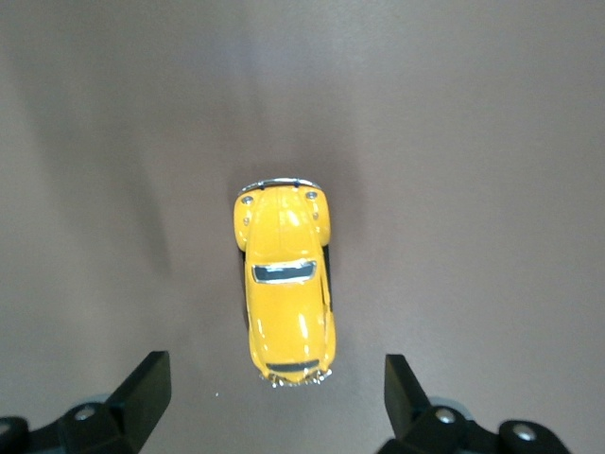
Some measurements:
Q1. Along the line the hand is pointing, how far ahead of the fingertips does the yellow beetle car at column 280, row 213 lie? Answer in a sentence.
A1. Along the gripper's pointing direction, the yellow beetle car at column 280, row 213 lies ahead of the fingertips by 1.6 cm.

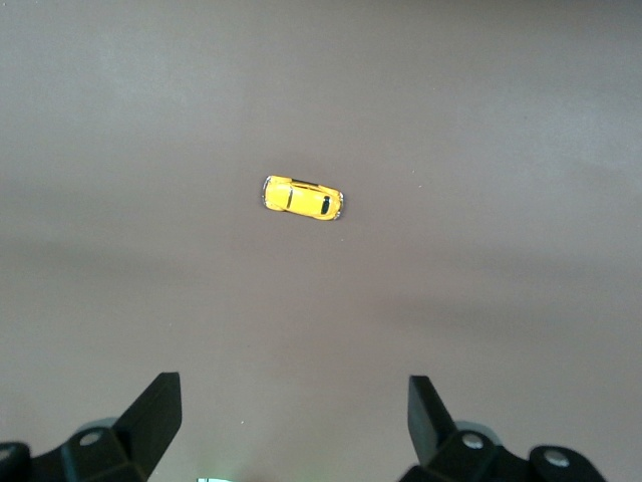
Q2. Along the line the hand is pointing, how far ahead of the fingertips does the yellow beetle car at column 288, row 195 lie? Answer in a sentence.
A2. Along the gripper's pointing direction, the yellow beetle car at column 288, row 195 lies ahead of the fingertips by 37.8 cm.

